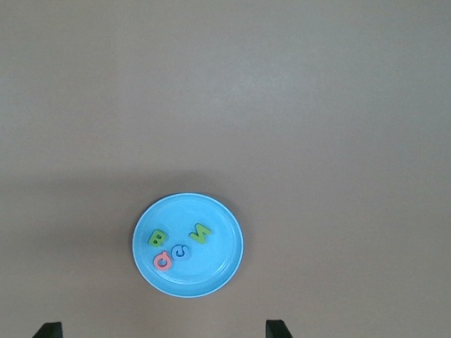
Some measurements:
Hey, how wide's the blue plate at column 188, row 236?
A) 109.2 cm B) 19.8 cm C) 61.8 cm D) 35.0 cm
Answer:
B
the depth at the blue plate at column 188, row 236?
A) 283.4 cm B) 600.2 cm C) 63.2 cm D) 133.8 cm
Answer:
C
